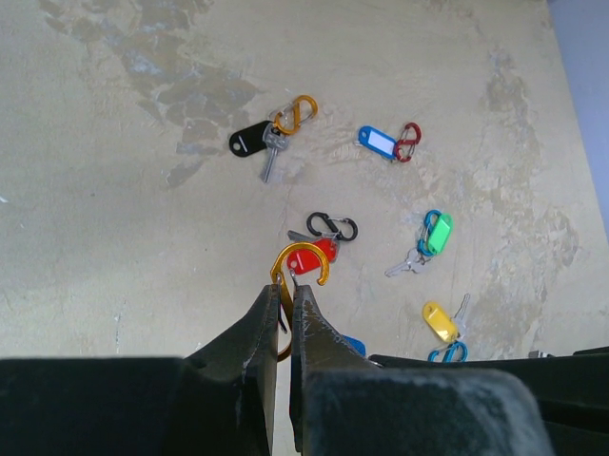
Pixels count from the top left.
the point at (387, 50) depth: 16 inches.
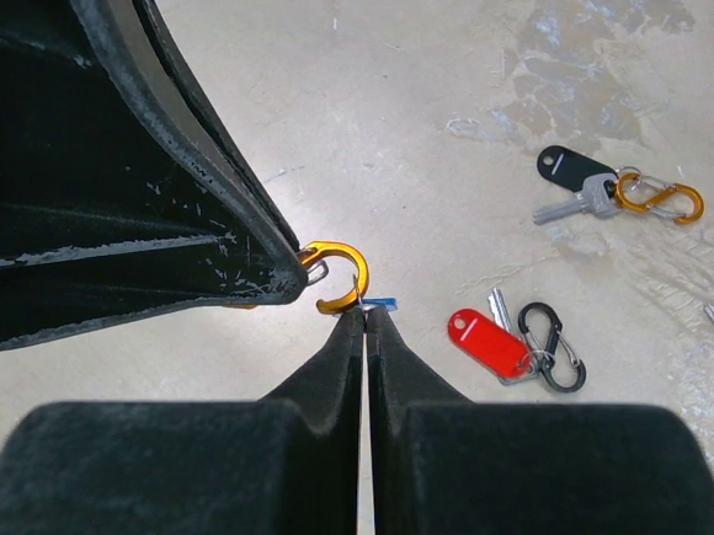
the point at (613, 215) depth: 11 inches.
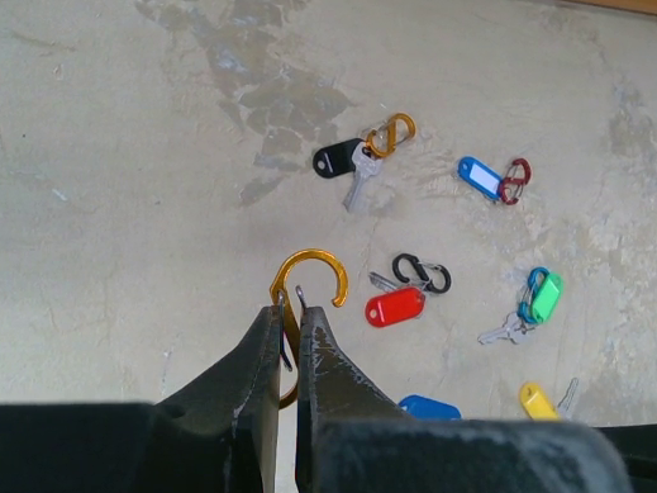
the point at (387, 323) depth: 14 inches.
